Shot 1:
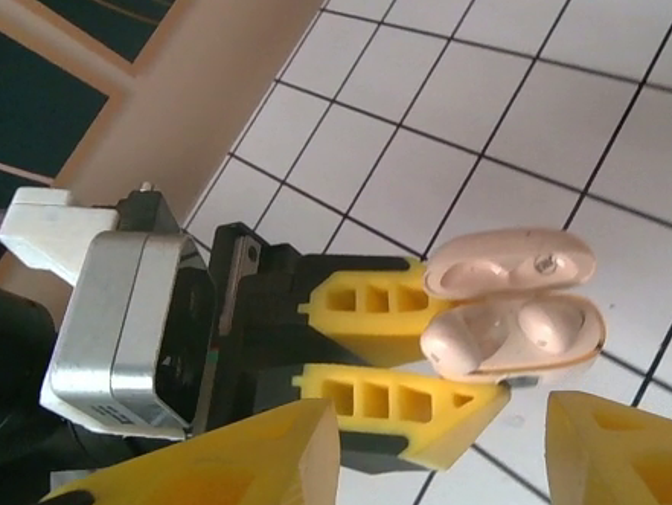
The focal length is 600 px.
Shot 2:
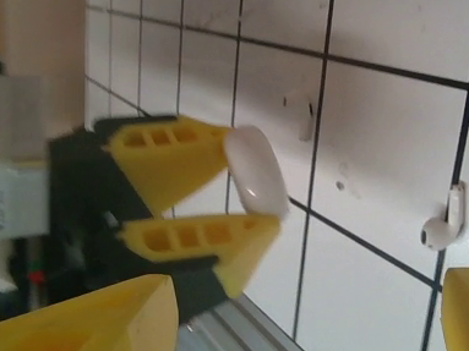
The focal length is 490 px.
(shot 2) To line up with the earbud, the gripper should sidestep right.
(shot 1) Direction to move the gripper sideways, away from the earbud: left.
